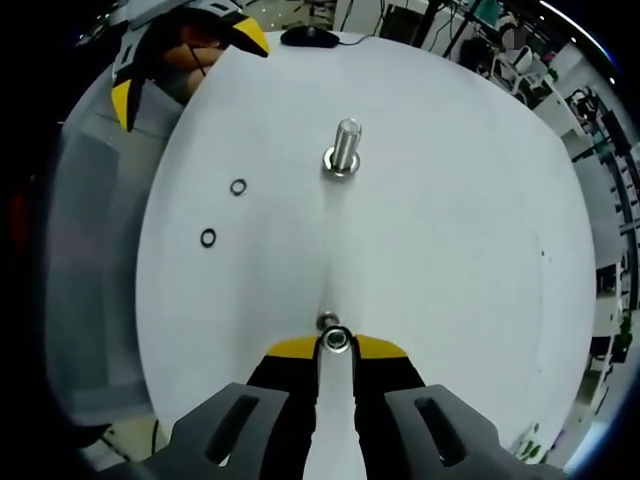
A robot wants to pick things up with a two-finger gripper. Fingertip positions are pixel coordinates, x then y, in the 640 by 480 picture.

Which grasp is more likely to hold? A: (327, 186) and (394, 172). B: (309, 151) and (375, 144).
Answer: B

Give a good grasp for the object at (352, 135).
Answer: [[322, 144], [366, 155]]

